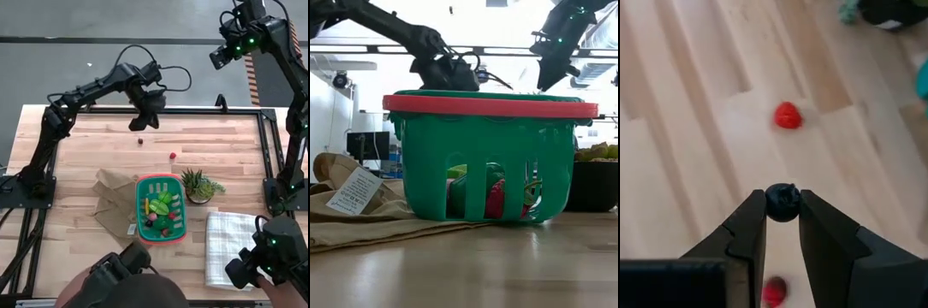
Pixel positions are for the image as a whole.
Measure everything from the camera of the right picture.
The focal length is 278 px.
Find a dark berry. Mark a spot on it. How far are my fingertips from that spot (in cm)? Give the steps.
Where the fingertips would meet: at (787, 205), depth ≈ 11.0 cm
Dark berry: at (782, 203), depth ≈ 10.2 cm
Ahead = object depth - fingertip depth = 10.2 - 11.0 = -0.8 cm
Right of the fingertips ≈ -0.2 cm
Down from the fingertips ≈ -0.2 cm
Straight-line distance = √(ahead² + right² + down²) = √((-0.8)² + (-0.2)² + (-0.2)²) = 0.8 cm
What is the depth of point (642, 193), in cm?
22.7
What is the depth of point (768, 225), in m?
0.236
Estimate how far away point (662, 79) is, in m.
0.253
